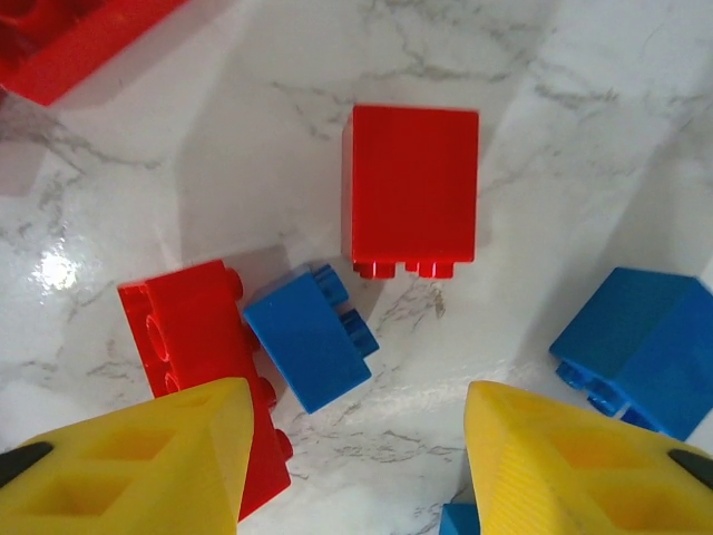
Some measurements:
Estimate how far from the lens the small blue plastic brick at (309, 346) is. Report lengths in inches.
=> 4.2 in
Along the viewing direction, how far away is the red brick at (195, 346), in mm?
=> 103 mm
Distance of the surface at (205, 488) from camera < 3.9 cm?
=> No
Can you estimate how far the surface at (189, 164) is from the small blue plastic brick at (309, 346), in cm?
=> 6.7 cm
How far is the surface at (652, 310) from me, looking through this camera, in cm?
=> 12.5 cm
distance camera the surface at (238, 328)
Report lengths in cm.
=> 10.9 cm
